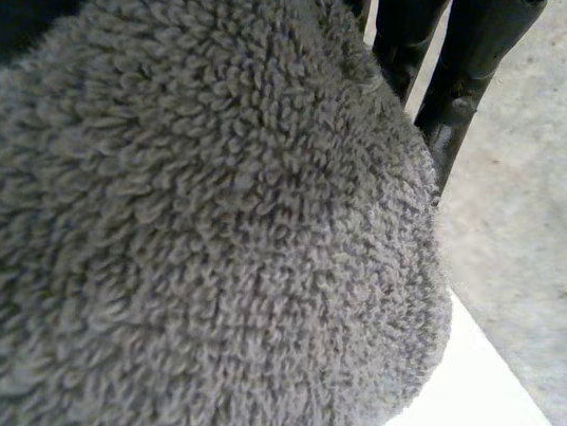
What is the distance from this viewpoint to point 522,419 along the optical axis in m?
0.424

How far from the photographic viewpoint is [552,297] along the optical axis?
500 millimetres

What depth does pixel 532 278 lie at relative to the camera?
1.670 feet

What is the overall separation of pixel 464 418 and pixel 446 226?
0.955 feet

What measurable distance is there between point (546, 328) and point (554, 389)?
0.075 metres

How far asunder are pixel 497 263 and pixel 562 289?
0.074 meters

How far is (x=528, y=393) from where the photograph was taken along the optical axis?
20.37 inches

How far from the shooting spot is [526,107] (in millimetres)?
502

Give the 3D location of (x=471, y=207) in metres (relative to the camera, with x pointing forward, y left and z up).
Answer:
(0.537, -0.242, 0.007)

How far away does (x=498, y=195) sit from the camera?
521 millimetres

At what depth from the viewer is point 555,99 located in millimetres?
488

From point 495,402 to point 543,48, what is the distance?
40.2 cm

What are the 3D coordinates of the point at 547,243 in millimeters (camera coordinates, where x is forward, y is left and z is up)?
(500, -318, -37)

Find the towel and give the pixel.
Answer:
(177, 236)

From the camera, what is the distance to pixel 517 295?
1.696 feet
